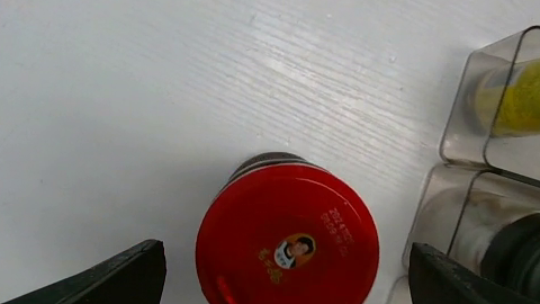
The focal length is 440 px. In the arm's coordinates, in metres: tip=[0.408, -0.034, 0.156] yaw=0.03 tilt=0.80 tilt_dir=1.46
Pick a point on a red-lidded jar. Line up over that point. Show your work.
Red-lidded jar: pixel (286, 250)
Spot straight below the gripper: (283, 247)
Error right in the picture: about 0.001 m
Error up in the picture: about -0.001 m
Picture right, in the arm's axes = (cos(yaw), sin(yaw)) = (cos(0.03), sin(0.03)) = (1.000, 0.030)
Picture up, in the arm's axes = (-sin(yaw), cos(yaw)) = (-0.030, 1.000)
Move = error right * picture right + error up * picture up = 0.001 * (1.000, 0.030) + (-0.001) * (-0.030, 1.000) = (0.001, -0.001) m
Goal = tip + move = (0.408, -0.034) + (0.001, -0.001) = (0.409, -0.035) m
Length of the move = sqrt(0.001^2 + (-0.001)^2) = 0.001 m
Already lined up (within 0.02 m)? 0.001 < 0.02, so yes
